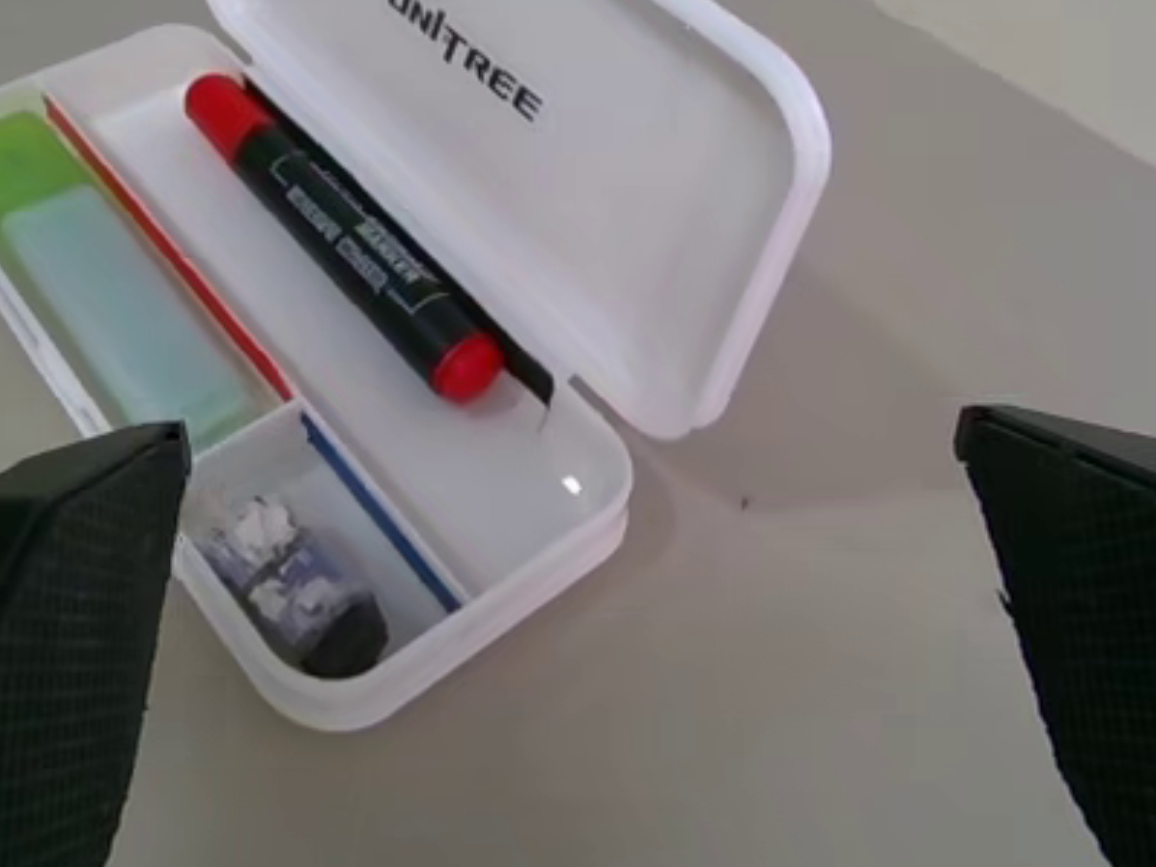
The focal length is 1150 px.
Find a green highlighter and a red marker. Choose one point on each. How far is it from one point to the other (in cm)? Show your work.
Green highlighter: pixel (152, 352), depth ≈ 26.1 cm
Red marker: pixel (372, 262), depth ≈ 26.8 cm
Gap in the image plane ≈ 5.4 cm
Depth gap = 26.8 - 26.1 = 0.7 cm
Straight-line distance = √(gap in the image plane² + depth gap²) = √(5.4² + 0.7²) = 5.4 cm
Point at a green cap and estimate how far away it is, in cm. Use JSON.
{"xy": [13, 163], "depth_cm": 28.8}
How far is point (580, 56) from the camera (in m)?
0.224
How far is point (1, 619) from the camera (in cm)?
6.7
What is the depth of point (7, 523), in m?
0.074
